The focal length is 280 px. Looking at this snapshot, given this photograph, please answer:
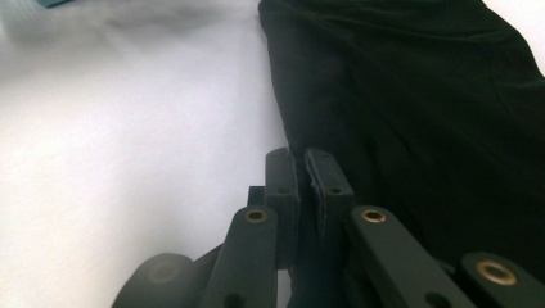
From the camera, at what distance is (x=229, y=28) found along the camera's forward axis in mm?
239

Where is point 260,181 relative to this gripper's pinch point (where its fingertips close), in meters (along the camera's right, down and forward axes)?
(-0.015, 0.009, 0.044)

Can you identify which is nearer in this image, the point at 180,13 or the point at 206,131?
the point at 206,131

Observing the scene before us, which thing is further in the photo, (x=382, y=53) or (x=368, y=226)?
(x=382, y=53)

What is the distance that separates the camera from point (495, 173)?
13.0cm

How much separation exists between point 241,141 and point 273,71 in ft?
0.201

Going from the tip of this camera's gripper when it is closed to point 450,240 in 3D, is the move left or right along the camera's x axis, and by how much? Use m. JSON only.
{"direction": "right", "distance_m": 0.061}

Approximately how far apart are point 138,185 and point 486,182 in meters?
0.179

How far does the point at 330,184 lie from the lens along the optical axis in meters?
0.081

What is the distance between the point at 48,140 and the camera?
17.9cm

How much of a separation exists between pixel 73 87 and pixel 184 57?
3.30 inches

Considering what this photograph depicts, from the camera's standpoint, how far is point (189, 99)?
0.195 meters

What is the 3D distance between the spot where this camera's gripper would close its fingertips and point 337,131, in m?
0.061

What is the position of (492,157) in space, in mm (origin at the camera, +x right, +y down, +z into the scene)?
(111, 2, 140)

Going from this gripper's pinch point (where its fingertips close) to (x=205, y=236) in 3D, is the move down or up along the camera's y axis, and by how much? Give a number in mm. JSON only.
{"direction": "down", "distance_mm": 36}

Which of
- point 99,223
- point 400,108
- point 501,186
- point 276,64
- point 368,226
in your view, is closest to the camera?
point 368,226

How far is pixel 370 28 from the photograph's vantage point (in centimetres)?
21.6

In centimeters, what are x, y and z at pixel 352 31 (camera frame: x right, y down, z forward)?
(6.3, -9.5, 21.7)

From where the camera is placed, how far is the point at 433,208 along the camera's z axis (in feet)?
0.396

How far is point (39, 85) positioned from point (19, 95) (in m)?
0.014

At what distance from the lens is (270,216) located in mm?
70

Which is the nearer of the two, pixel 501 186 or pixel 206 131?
pixel 501 186

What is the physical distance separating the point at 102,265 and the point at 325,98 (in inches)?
6.05

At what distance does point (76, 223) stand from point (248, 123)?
0.363ft

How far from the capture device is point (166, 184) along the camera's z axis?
0.520 ft

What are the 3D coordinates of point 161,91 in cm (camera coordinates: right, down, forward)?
(-7.9, -4.4, 20.0)

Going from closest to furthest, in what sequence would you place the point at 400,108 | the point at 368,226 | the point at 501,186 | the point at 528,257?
the point at 368,226 → the point at 528,257 → the point at 501,186 → the point at 400,108
